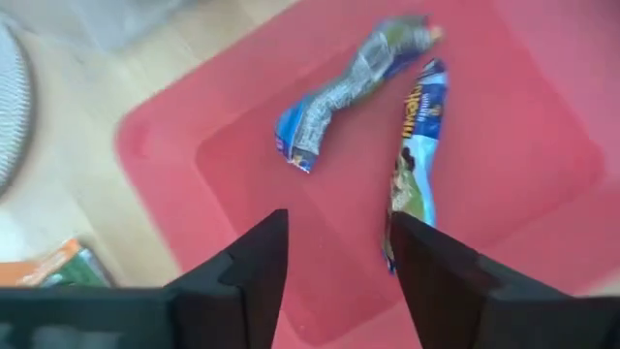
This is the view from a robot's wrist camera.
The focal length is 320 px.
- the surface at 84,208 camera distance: 0.231 m
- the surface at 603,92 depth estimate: 0.198 m
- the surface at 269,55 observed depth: 0.218 m
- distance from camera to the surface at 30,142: 0.237 m
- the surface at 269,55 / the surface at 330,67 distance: 0.043 m
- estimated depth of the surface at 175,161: 0.224 m
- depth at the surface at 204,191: 0.221 m
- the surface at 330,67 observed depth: 0.214 m
